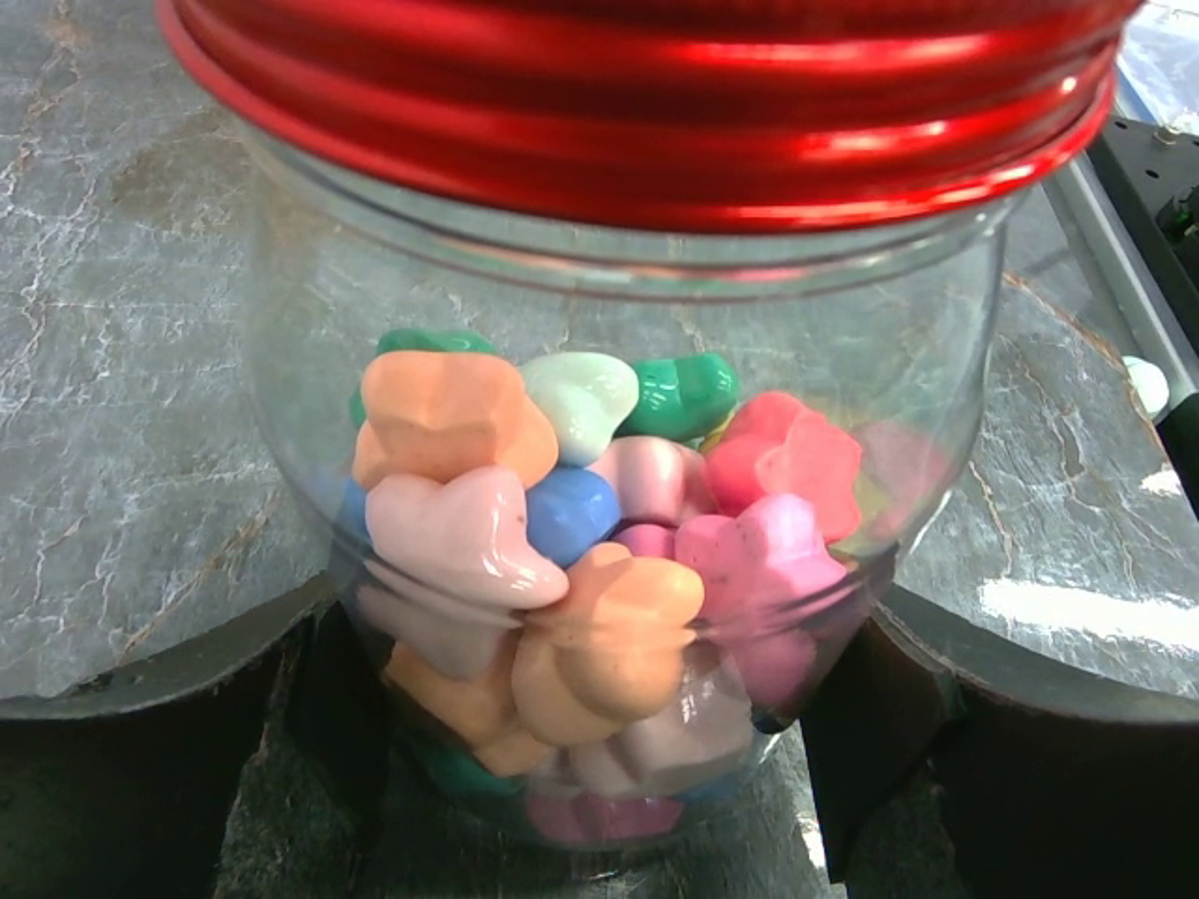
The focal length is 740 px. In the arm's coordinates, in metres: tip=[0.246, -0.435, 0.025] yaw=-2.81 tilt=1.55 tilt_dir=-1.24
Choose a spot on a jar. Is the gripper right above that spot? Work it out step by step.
Jar: pixel (619, 411)
Going straight down, the gripper lands at: (592, 578)
Gap right in the image ≈ -0.006 m, ignoring height (the point only appears right of the landing spot because of the viewpoint)
Gap up in the image ≈ -0.018 m, ignoring height (the point only appears above the landing spot because of the viewpoint)
Image right, in the arm's axes = (cos(yaw), sin(yaw)) = (cos(-2.81), sin(-2.81)) = (-0.946, -0.326)
Image up, in the arm's axes = (-sin(yaw), cos(yaw)) = (0.326, -0.946)
Move = gap right × image right + gap up × image up = -0.006 × (-0.946, -0.326) + (-0.018) × (0.326, -0.946) = (0.000, 0.019) m
Target = tip + move = (0.246, -0.435) + (0.000, 0.019) = (0.246, -0.416) m
Distance to move = √(0.000² + 0.019²) = 0.019 m
Lined up (within 0.02 m)? 0.019 < 0.02, so yes
